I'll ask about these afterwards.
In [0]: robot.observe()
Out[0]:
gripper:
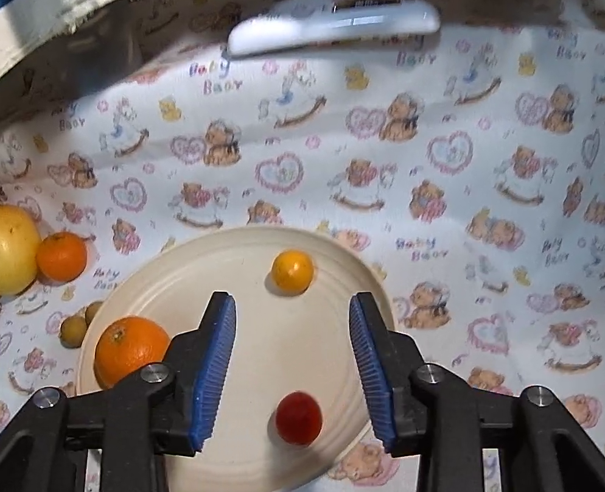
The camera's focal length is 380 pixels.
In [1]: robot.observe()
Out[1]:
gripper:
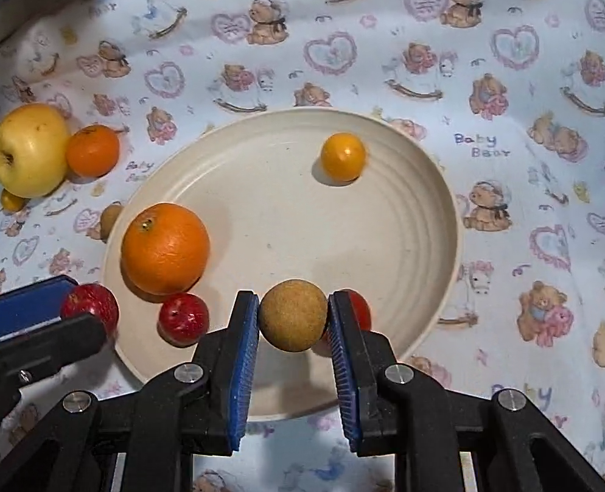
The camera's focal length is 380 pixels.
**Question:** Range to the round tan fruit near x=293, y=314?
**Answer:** 0.112 m

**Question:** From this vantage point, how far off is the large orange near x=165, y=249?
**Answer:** 0.176 m

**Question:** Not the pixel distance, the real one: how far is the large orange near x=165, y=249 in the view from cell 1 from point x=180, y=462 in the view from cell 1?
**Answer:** 0.132 m

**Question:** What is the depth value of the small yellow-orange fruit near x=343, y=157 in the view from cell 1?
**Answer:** 0.208 m

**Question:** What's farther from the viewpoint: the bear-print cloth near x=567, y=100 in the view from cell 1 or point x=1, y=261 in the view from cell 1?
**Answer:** point x=1, y=261 in the view from cell 1

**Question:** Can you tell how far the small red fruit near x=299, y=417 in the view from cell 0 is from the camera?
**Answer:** 0.167 m

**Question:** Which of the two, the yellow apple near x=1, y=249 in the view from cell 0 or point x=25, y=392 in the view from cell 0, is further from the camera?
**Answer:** the yellow apple near x=1, y=249 in the view from cell 0

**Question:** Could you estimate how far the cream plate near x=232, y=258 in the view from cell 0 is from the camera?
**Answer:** 0.274 m

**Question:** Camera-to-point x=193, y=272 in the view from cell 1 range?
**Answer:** 0.187 m

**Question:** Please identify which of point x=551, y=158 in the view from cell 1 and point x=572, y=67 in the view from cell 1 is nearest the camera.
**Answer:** point x=572, y=67 in the view from cell 1

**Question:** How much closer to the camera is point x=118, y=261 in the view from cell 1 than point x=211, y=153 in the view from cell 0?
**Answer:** 0.065 m

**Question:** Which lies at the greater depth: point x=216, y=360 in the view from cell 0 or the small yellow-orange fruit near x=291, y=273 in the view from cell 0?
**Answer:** the small yellow-orange fruit near x=291, y=273 in the view from cell 0

